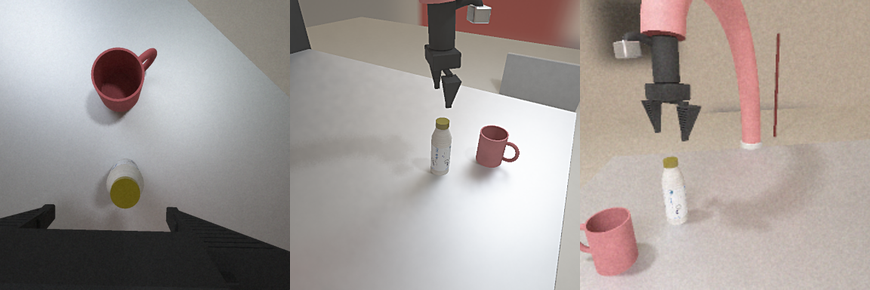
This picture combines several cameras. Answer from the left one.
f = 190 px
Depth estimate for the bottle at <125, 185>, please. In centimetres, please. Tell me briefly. The scene depth at the bottle at <125, 185> is 18.7 cm.
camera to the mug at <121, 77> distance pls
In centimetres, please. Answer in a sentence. The mug at <121, 77> has a depth from the camera of 32.0 cm.
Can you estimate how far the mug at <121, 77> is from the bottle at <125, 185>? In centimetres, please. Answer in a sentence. The distance separating the bottle at <125, 185> and the mug at <121, 77> is roughly 20.6 cm.
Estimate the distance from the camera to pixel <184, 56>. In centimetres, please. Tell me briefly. Pixel <184, 56> lies at roughly 33.4 cm from the camera.
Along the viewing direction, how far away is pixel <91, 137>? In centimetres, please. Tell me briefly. Pixel <91, 137> appears at a camera distance of 32.0 cm.
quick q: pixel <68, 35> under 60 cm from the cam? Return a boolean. true
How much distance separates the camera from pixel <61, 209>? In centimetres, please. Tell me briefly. The scene depth at pixel <61, 209> is 31.6 cm.
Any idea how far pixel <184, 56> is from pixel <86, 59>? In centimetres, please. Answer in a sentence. The segment joining pixel <184, 56> and pixel <86, 59> has a length of 16.8 cm.
